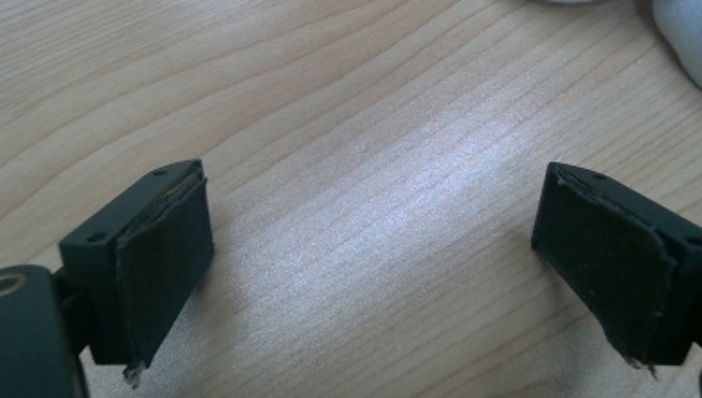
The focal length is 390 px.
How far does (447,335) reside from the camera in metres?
0.097

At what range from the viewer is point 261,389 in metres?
0.091

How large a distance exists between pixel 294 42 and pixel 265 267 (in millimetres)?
76

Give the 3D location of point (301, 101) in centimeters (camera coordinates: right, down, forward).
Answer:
(-1.5, -3.0, 12.1)

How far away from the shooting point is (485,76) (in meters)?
0.127

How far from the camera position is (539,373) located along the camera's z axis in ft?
0.308

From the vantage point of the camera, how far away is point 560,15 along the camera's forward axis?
0.453 feet

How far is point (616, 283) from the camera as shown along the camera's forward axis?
72mm

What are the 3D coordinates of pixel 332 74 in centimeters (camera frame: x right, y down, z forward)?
(-0.6, -4.0, 12.6)

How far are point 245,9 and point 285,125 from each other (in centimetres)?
5.0

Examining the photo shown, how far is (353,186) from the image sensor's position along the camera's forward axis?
0.365 feet

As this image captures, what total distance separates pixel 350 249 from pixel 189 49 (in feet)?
0.282

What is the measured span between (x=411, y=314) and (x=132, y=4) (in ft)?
0.456

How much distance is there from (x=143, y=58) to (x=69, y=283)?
90 mm

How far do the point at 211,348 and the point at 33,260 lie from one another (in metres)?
0.054

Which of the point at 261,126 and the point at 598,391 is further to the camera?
the point at 261,126

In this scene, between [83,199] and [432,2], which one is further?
[432,2]

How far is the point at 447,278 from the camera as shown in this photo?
10.2 cm

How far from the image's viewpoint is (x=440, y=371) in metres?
0.094

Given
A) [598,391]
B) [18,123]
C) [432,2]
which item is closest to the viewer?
[598,391]

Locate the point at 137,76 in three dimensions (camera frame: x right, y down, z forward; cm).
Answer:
(-6.8, -3.9, 12.3)

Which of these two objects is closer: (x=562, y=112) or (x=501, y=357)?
(x=501, y=357)

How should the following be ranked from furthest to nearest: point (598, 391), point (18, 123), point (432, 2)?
point (432, 2)
point (18, 123)
point (598, 391)
